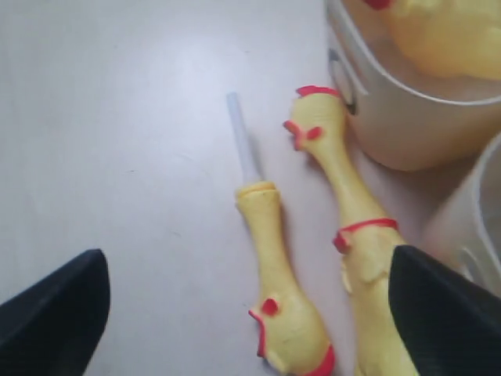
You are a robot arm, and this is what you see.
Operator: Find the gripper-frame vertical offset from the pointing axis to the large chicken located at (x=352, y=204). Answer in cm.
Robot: 5.3 centimetres down
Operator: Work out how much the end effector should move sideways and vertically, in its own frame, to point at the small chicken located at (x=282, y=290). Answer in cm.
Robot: 2.6 centimetres right, then 11.8 centimetres down
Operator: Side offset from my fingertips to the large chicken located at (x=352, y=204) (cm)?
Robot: 8.0 centimetres right
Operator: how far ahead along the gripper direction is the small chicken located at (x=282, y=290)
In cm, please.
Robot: 14.9 centimetres
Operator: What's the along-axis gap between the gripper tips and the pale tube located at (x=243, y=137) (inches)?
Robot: 10.8 inches
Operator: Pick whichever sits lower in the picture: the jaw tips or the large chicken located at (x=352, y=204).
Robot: the jaw tips
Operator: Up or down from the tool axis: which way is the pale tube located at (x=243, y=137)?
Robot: down
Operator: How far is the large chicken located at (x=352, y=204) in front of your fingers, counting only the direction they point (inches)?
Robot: 6.6 inches
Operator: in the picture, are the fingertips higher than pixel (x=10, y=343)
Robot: yes
